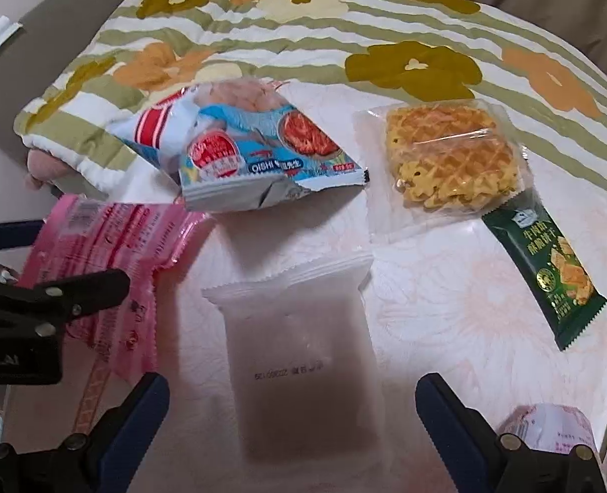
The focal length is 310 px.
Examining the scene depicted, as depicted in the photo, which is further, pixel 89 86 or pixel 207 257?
pixel 89 86

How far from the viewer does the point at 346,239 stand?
169mm

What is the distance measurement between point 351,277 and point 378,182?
0.073 metres

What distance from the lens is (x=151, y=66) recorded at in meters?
0.572

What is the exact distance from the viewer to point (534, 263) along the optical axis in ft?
0.458

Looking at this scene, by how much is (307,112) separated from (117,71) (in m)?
0.618

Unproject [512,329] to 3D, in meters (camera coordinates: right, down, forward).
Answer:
(0.115, 0.040, 0.134)

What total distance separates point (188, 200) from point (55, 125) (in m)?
0.666

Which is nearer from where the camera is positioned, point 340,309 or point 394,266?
point 340,309

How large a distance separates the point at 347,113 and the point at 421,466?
23.0 centimetres

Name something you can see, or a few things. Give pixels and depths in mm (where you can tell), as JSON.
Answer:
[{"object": "frosted clear packet", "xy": [299, 349]}, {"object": "waffle pack", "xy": [448, 160], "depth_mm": 158}, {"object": "green bar", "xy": [547, 269], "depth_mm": 136}, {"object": "flowered striped quilt", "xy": [289, 35], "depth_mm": 590}, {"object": "white tablecloth", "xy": [438, 309], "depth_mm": 146}]

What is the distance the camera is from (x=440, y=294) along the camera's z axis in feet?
0.487

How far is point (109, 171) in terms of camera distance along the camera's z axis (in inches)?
18.69

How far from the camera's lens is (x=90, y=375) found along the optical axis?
0.536 feet

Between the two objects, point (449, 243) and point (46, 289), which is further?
point (449, 243)

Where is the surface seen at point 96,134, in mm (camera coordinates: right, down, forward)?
(-401, -240, 477)

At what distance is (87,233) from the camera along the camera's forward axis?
0.150 metres

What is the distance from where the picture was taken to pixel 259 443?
124 mm
